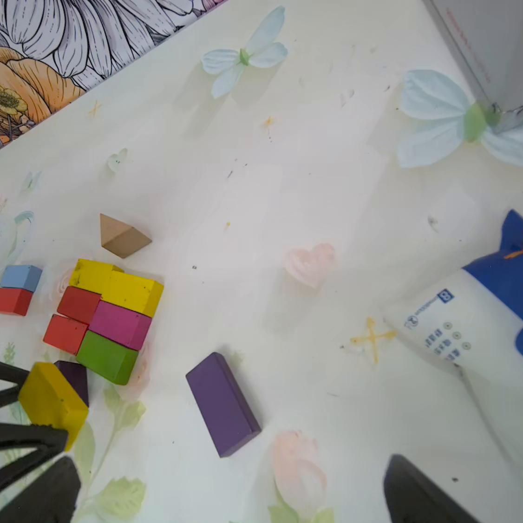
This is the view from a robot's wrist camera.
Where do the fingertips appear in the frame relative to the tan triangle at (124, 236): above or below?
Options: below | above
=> below
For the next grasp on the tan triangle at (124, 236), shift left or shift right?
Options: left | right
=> left
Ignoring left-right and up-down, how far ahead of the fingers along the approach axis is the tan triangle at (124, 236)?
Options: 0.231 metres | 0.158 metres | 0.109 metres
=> 0.231 metres
